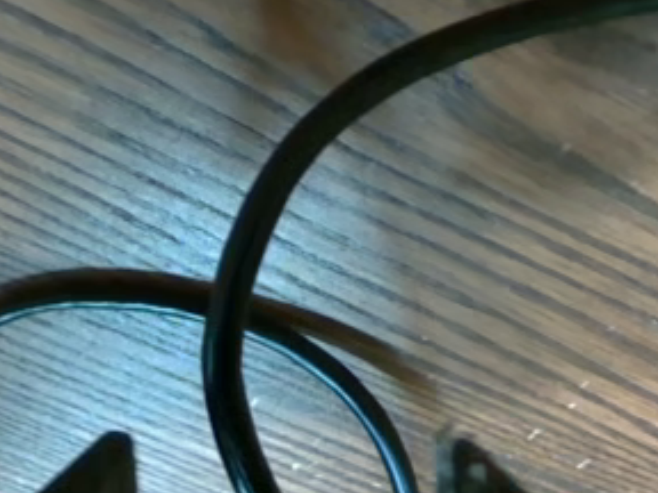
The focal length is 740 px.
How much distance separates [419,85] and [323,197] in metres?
0.024

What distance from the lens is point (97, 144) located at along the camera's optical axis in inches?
4.55

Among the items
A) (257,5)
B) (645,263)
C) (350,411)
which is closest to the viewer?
(257,5)

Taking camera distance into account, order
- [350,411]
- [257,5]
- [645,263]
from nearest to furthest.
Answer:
[257,5] → [645,263] → [350,411]

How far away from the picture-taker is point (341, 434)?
149 mm

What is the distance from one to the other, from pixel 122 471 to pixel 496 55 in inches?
2.88

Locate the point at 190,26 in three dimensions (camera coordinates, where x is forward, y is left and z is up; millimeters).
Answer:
(104, 20, 32)

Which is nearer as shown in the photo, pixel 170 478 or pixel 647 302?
pixel 647 302

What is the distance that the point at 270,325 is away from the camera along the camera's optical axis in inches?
5.25

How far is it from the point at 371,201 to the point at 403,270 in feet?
0.047

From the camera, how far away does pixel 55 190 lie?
0.121 metres

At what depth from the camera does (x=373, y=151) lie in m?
0.114

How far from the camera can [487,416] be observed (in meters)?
0.143

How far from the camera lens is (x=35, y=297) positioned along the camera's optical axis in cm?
13.4

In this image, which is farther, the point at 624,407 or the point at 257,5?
the point at 624,407

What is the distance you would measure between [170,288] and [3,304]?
33mm

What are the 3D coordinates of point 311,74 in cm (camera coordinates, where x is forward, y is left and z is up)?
(10.7, 0.3, 2.5)

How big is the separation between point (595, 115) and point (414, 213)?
30 millimetres

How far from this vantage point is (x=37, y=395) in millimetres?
149

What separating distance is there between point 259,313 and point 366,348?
20 mm

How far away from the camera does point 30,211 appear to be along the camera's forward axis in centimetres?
12.3

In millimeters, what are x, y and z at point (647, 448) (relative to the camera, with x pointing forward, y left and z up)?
(145, -60, -38)
